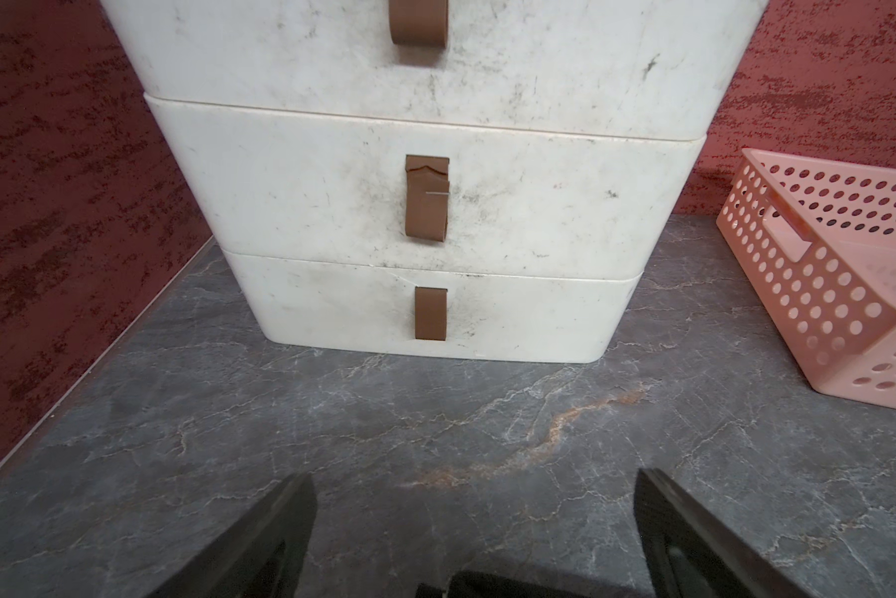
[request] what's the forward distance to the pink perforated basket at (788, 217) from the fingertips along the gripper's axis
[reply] 21.9 cm
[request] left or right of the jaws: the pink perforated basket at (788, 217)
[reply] right
